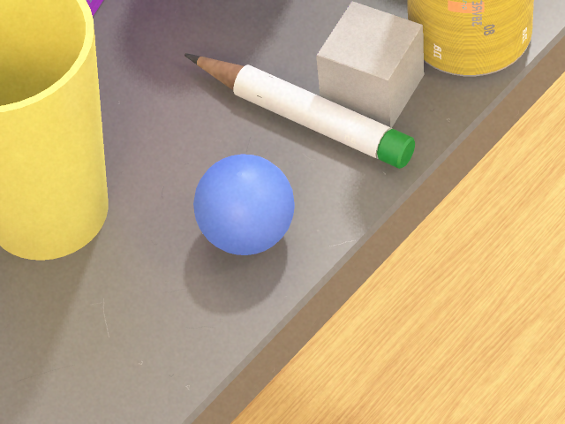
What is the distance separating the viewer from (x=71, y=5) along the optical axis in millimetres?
710

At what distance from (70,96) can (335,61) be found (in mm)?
132

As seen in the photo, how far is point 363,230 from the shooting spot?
762 mm

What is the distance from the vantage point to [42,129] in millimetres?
689

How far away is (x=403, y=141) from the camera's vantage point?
77.0 cm

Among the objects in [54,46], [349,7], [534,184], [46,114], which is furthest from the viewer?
[534,184]

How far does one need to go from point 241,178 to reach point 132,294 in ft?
0.217

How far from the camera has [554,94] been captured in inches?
64.02

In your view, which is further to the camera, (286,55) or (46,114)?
(286,55)

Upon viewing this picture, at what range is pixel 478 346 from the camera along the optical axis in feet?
4.867

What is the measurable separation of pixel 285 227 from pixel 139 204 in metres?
0.070

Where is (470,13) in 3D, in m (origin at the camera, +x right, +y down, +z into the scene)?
(0.076, -0.080, 0.768)

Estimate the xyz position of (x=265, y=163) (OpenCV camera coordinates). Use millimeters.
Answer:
(-7, -19, 741)

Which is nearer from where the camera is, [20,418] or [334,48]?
[20,418]

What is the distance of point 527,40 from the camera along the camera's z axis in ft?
2.632

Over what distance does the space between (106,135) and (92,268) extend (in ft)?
0.224

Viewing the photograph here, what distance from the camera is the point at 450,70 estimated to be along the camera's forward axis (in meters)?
0.799

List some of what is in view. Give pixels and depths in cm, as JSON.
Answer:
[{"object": "ball", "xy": [244, 204], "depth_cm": 73.0}, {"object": "block", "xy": [372, 63], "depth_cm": 77.1}]
